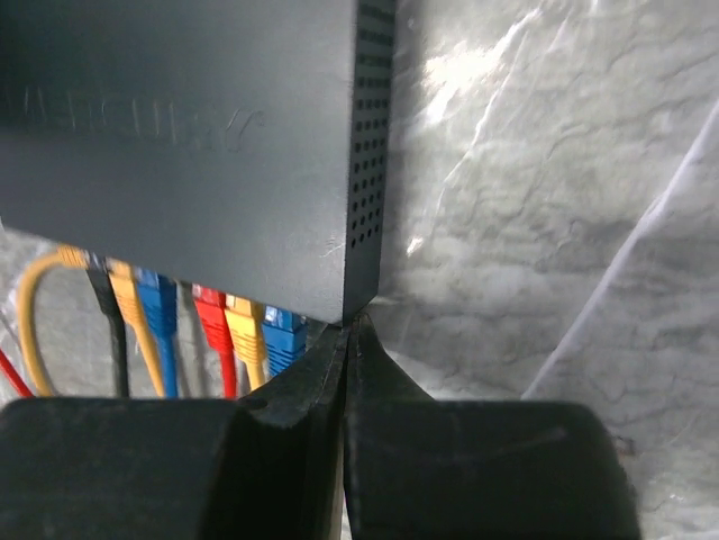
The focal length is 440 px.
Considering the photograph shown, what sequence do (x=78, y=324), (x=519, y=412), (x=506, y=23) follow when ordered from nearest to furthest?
(x=519, y=412) → (x=506, y=23) → (x=78, y=324)

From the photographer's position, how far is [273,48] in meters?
0.105

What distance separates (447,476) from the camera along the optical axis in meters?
0.030

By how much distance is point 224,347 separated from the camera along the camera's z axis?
6.52 inches

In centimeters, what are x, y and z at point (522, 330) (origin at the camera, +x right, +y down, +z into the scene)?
(4.5, 1.8, 12.7)

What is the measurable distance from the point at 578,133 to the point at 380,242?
61 millimetres

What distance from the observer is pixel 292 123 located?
10.9 centimetres

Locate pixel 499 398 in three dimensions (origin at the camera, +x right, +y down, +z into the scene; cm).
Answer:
(4.1, 4.1, 13.8)

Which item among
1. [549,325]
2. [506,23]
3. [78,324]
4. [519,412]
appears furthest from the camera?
[78,324]

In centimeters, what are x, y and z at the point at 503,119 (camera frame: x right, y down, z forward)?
(3.4, -3.7, 11.1)

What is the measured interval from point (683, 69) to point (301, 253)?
9.7 centimetres

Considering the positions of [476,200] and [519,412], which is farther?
[476,200]

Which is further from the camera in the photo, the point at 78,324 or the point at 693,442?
the point at 78,324

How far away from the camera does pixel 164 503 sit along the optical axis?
0.030m

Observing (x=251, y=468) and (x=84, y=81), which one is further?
(x=84, y=81)

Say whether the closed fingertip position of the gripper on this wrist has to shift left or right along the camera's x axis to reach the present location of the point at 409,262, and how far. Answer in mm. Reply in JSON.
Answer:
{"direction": "right", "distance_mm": 18}

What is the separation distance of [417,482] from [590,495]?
0.012m

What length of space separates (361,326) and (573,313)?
0.058 m

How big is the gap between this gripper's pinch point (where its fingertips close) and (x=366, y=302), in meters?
0.016

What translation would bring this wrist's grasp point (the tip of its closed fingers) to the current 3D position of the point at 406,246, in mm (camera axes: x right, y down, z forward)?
(17, -25, -15)

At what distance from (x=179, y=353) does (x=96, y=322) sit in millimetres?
57

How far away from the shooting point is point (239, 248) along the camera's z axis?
129mm

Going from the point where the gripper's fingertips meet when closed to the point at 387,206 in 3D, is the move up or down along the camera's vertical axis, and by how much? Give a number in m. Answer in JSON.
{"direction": "up", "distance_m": 0.037}

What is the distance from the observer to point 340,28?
0.320 ft

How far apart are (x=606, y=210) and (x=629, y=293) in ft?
0.073

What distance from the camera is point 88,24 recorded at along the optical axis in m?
0.126

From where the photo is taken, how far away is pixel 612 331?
11.7 cm
